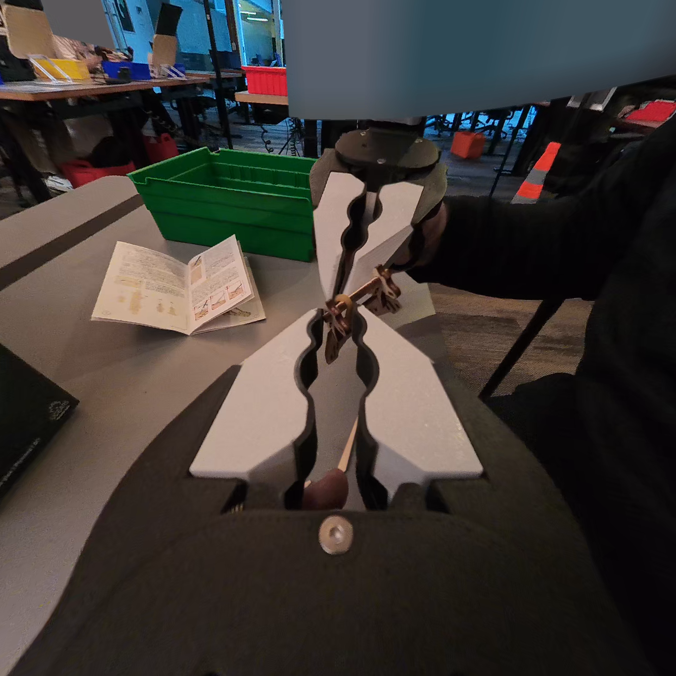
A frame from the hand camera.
Say the depth of the open instruction booklet at (175, 285).
A) 153.9 cm B) 75.9 cm C) 18.4 cm D) 37.4 cm
Answer: D
Say the depth of the point at (628, 359).
A) 5.9 cm B) 10.7 cm C) 19.2 cm D) 3.3 cm
Answer: C
Say the depth of the green bin at (226, 205).
A) 21.9 cm B) 40.9 cm
Answer: B
Say the depth of the grey table at (110, 365).
A) 19.0 cm B) 28.9 cm
Answer: B
Say the depth of the point at (576, 136).
A) 97.9 cm B) 165.8 cm C) 475.5 cm D) 280.8 cm
Answer: B
Say the depth of the small wooden assembly at (382, 292).
A) 7.6 cm B) 15.2 cm C) 30.0 cm D) 59.4 cm
Answer: B
Report the depth value at the point at (0, 670).
A) 61.4 cm B) 14.6 cm C) 7.1 cm D) 30.0 cm
Answer: B
Using depth, how far is the open instruction booklet at (175, 285) from the green bin at (226, 205)?
A) 29.5 cm B) 13.8 cm C) 62.9 cm
Answer: B
